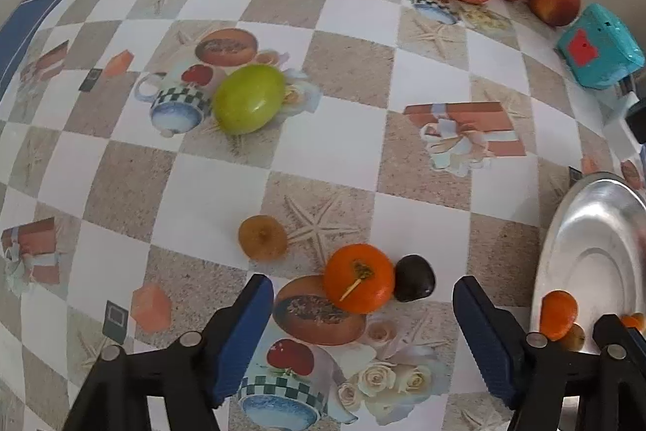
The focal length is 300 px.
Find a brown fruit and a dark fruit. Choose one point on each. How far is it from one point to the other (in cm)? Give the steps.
Brown fruit: at (262, 237), depth ≈ 14.4 cm
Dark fruit: at (414, 278), depth ≈ 15.3 cm
Offset in the image plane ≈ 8.1 cm
Depth offset = 15.3 − 14.4 = 0.9 cm
Straight-line distance = √(offset in the image plane² + depth offset²) = √(8.1² + 0.9²) = 8.1 cm
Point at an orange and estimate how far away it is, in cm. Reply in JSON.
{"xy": [359, 278], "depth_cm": 13.8}
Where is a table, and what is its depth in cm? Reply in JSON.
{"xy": [355, 166], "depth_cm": 18.8}
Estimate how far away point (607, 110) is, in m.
0.274
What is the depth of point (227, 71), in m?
0.191
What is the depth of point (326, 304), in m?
0.162
